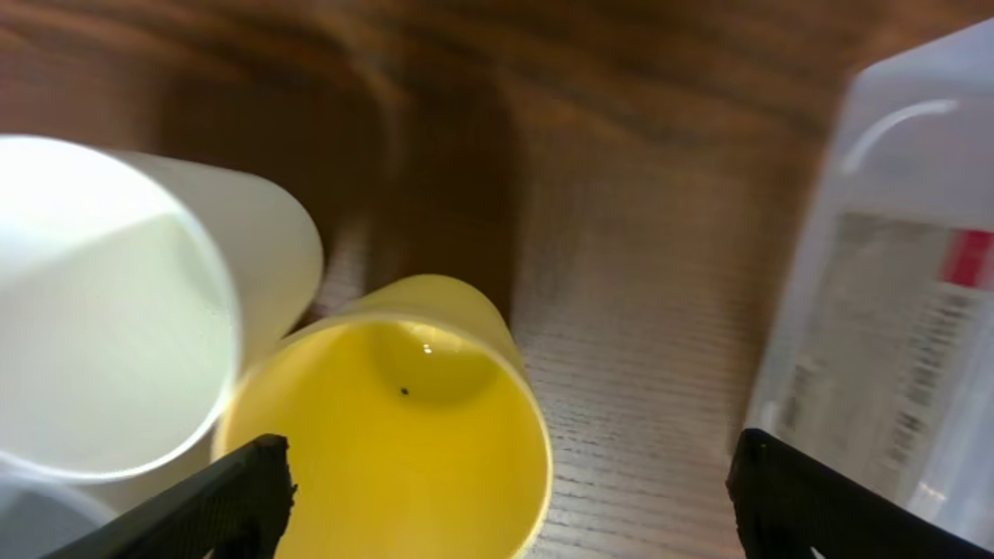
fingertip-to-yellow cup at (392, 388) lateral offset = left: 41 mm
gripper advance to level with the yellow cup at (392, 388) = 84 mm
